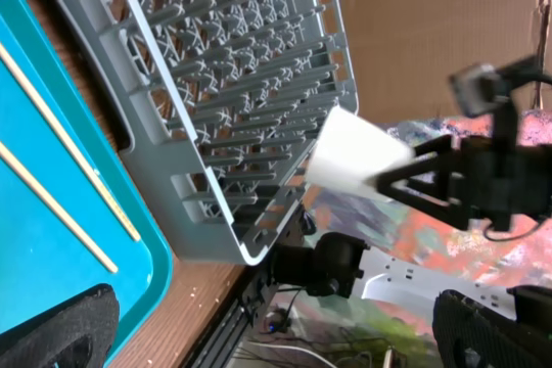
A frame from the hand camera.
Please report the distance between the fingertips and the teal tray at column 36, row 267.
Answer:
27.2 cm
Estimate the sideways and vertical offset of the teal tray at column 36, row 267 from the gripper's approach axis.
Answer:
20.1 cm left, 11.1 cm down
